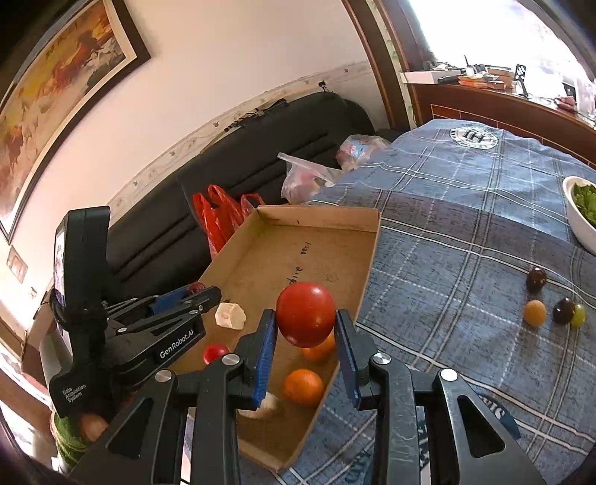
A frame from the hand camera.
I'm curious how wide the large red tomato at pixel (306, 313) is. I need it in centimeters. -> Maybe 3.0 centimeters.
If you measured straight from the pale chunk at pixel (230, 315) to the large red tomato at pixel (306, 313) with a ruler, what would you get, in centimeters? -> About 16.0 centimeters, straight-line.
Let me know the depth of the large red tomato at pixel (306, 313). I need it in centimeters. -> Close to 10.7 centimeters.
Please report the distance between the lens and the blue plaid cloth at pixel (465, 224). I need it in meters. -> Its depth is about 0.245 meters.
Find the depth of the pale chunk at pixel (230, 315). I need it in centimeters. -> That's 23.9 centimeters.
